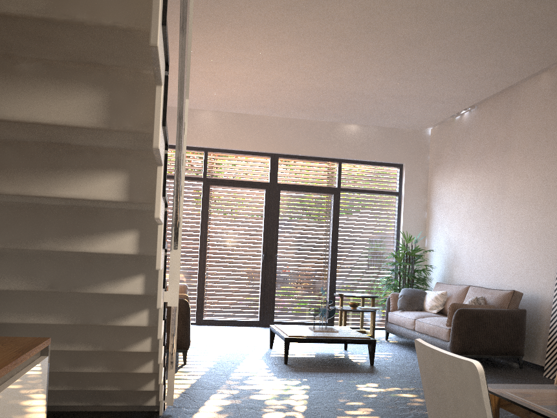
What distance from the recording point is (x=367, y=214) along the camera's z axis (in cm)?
998

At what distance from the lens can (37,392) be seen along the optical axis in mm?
1494

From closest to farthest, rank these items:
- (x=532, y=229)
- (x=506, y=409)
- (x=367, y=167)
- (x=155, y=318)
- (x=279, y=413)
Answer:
1. (x=506, y=409)
2. (x=155, y=318)
3. (x=279, y=413)
4. (x=532, y=229)
5. (x=367, y=167)

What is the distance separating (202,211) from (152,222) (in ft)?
24.0

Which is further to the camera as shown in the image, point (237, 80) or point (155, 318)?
point (237, 80)

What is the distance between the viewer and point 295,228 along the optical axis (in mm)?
9756

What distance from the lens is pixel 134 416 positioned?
391cm

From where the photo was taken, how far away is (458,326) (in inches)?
251

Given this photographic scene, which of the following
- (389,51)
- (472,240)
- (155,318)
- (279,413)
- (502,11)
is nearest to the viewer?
(155,318)

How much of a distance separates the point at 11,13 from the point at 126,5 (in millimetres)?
242

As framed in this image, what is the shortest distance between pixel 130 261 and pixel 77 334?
0.76 meters

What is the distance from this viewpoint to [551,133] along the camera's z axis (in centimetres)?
672

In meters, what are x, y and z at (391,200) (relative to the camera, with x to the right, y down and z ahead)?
(1.99, -0.15, 10.08)

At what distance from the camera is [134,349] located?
2954mm

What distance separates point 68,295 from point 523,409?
1975mm

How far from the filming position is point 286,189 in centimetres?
970

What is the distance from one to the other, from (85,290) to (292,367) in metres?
3.97

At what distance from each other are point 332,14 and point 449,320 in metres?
3.63

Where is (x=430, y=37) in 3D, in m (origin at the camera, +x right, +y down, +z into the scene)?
(1.51, -1.70, 5.81)

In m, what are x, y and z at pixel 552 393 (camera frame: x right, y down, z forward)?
(0.97, 0.65, 1.96)

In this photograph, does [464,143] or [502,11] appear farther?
[464,143]

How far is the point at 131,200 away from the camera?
187 cm

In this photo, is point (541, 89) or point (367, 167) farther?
point (367, 167)
